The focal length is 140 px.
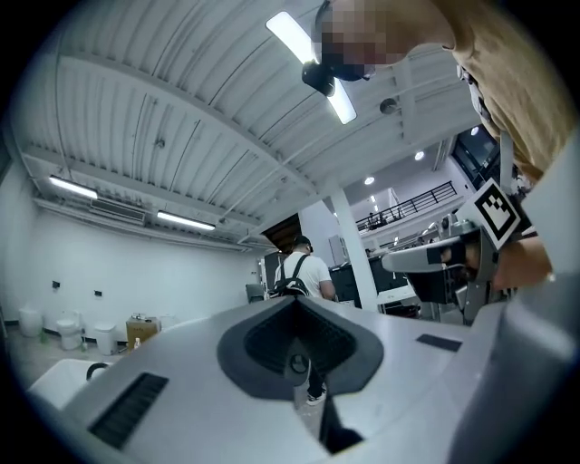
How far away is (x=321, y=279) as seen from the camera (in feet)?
3.43

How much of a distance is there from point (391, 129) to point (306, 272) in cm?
239.2

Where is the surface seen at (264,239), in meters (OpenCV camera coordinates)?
(-0.953, 0.274, 4.395)

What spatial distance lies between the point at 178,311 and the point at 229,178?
321.9cm

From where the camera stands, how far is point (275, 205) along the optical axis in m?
3.01

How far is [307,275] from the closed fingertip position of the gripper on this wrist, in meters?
1.00

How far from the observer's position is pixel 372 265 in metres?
1.93

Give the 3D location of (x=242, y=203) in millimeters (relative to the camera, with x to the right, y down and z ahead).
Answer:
(-1060, -581, 2721)

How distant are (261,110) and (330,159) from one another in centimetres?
128.0

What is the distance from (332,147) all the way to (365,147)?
23.44 inches

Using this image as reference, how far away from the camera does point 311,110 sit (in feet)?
4.23

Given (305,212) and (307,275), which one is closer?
(307,275)

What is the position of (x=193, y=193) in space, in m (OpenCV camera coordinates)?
(-1.817, -0.690, 2.125)

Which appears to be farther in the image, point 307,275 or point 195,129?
point 195,129

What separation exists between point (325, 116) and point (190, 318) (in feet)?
15.43

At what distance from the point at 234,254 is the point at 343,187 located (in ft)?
12.13

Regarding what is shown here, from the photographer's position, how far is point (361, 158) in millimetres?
2068

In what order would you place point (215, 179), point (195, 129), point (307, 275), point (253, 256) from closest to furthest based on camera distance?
point (307, 275) < point (195, 129) < point (215, 179) < point (253, 256)

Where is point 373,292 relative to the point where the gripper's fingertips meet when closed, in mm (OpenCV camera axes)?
(1077, 772, 1500)

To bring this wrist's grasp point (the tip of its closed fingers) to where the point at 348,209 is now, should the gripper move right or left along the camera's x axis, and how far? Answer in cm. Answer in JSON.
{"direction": "right", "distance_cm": 87.3}

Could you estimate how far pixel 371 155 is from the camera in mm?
2002

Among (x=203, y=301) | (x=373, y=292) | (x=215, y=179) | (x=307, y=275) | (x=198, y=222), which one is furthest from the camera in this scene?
(x=203, y=301)

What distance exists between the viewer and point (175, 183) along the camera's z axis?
180.1cm

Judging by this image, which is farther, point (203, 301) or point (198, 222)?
point (203, 301)

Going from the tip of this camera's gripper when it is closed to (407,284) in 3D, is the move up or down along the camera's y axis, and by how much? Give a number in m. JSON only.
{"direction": "down", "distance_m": 0.683}

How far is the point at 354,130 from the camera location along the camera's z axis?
158.3cm

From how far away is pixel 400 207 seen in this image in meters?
6.42
